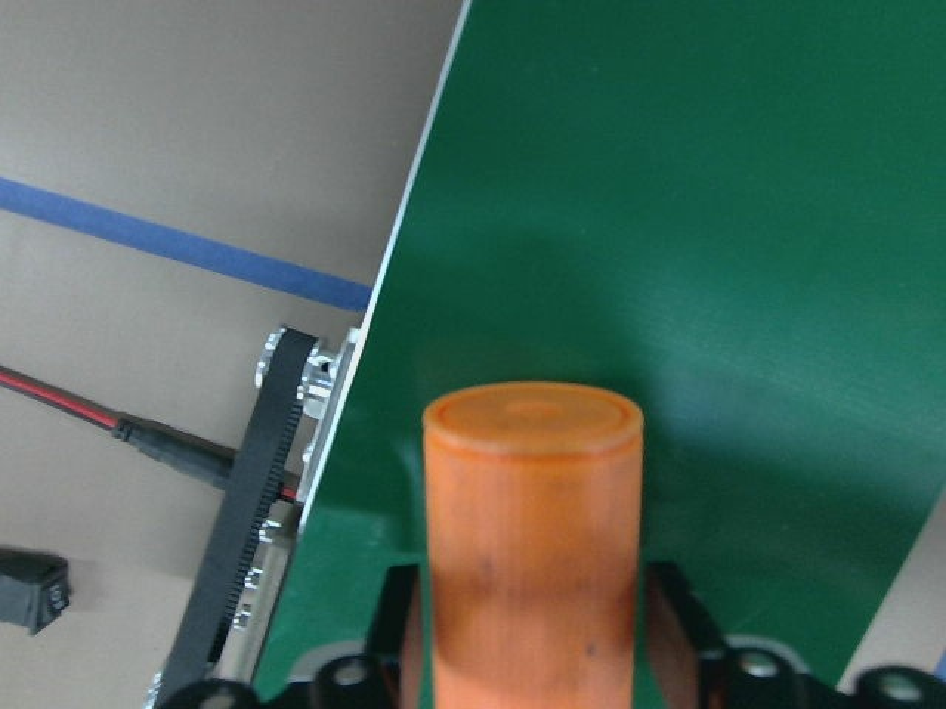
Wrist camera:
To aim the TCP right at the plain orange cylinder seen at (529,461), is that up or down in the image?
Direction: up.
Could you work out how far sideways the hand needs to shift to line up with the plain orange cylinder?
From here, 0.3 cm to the left.
